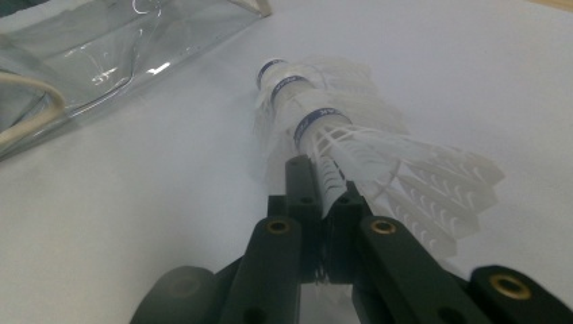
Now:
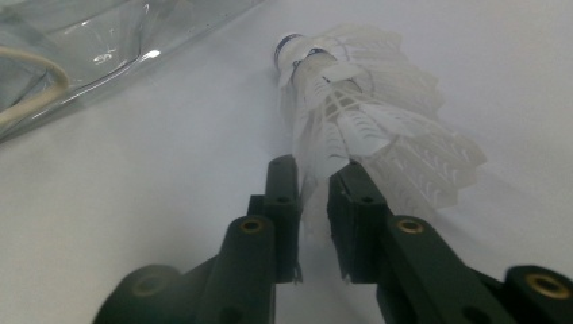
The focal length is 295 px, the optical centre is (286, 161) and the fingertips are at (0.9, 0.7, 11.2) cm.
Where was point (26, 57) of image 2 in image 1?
[25, 81]
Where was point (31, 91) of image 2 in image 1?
[30, 112]
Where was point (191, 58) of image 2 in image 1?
[181, 80]
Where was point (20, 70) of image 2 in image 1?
[21, 92]
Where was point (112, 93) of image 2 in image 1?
[106, 113]
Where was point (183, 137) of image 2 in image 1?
[170, 155]
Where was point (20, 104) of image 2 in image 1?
[20, 124]
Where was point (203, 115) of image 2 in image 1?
[190, 134]
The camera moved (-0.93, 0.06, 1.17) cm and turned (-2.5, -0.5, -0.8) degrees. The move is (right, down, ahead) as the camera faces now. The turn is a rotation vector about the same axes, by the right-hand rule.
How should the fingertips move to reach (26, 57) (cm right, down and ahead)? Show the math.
Match in image 1: (25, 81)
Lens distortion: small
With the camera's turn undone = (25, 81) rotated by (2.5, 0.5, 0.8) degrees = (27, 64)
Parallax in y = 64 - 57 = 7 px, too small to triangulate
Depth ≈ 16.1 cm
Right of the camera ≈ -14.3 cm
Down from the camera ≈ -5.8 cm
Offset = (right, down, depth) - fingertips = (-14.3, -5.8, 16.1) - (0.9, 0.7, 11.2) = (-15.2, -6.5, 4.9) cm
Is that point where the fingertips would close? no
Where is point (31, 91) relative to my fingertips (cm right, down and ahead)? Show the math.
Match in image 1: (30, 112)
Lens distortion: small
With the camera's turn undone = (30, 112) rotated by (2.5, 0.5, 0.8) degrees = (33, 96)
Parallax in y = 96 - 91 = 5 px, too small to triangulate
Depth ≈ 19.6 cm
Right of the camera ≈ -17.1 cm
Down from the camera ≈ -4.7 cm
Offset = (right, down, depth) - fingertips = (-17.1, -4.7, 19.6) - (0.9, 0.7, 11.2) = (-18.0, -5.4, 8.4) cm
Is that point where the fingertips would close? no
